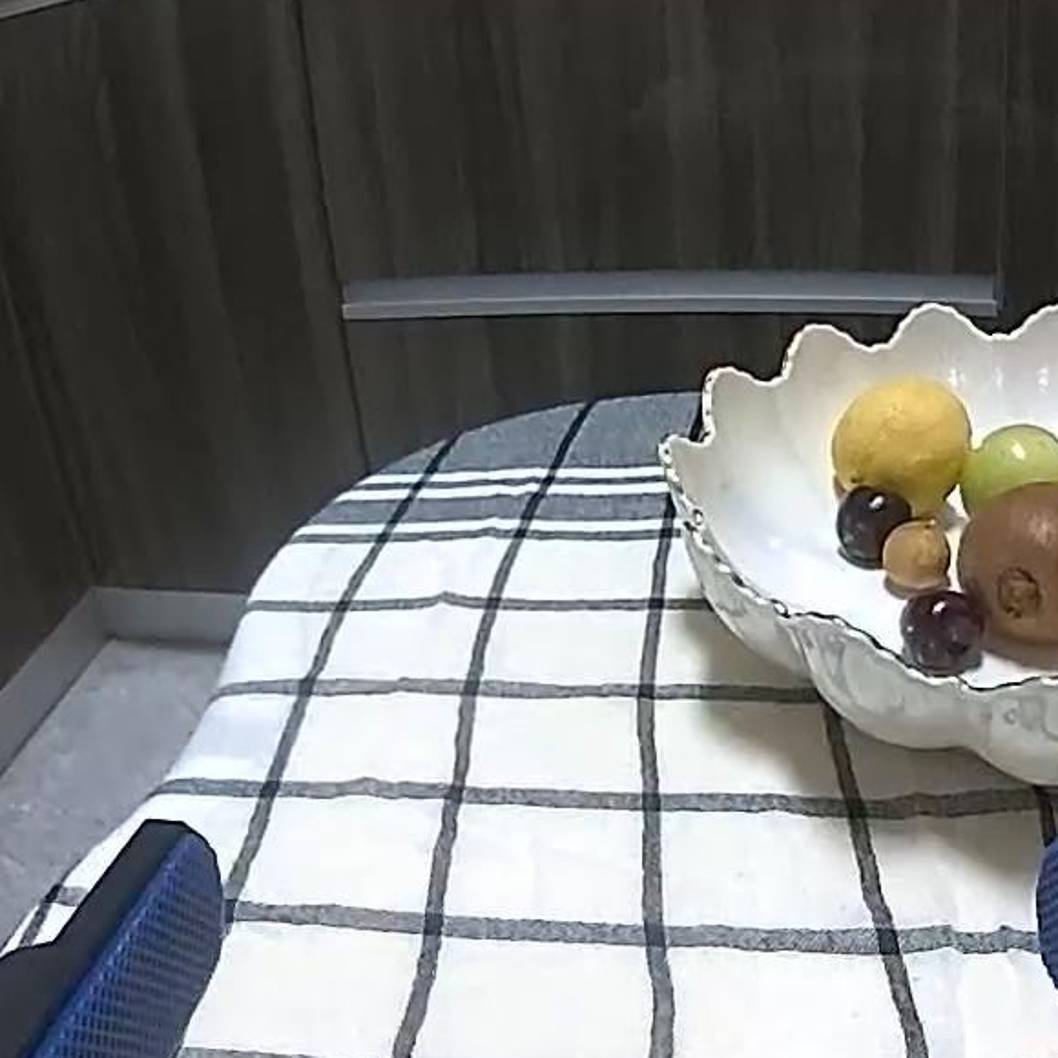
Q: Would a 80 mm slot accommodate the lemon @ 900,435 widthwise? Answer yes or no.
A: Yes
Q: How far is the green fruit @ 1011,451 away from the lemon @ 900,435? Report lengths in millimeters. Roughly is fine.
A: Just about 44 mm.
Q: Give me the depth of the lemon @ 900,435. Report lengths in millimeters. Roughly is fine.
A: Around 427 mm.
Q: Need the closer of the green fruit @ 1011,451 and the brown kiwi @ 1042,549 to the camera.
A: Going with the brown kiwi.
